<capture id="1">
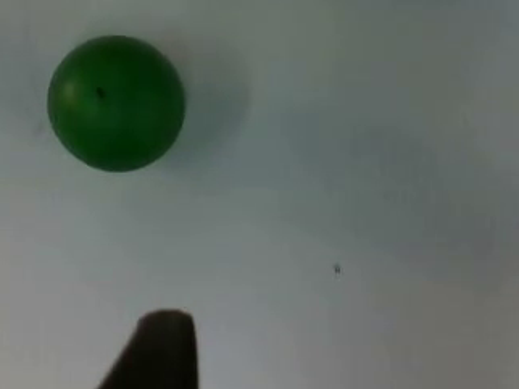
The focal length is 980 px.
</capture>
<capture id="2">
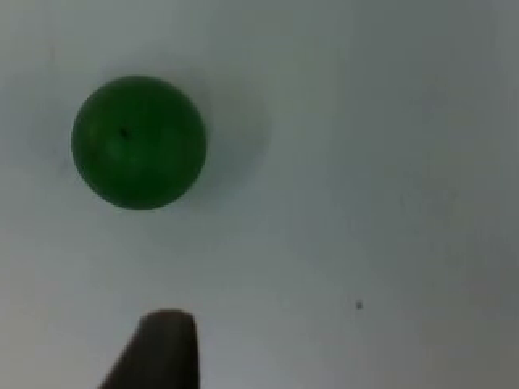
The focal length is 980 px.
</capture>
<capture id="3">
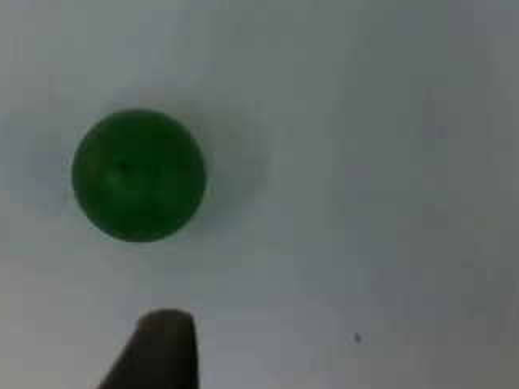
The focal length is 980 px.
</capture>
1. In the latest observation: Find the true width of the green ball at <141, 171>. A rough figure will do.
44 mm
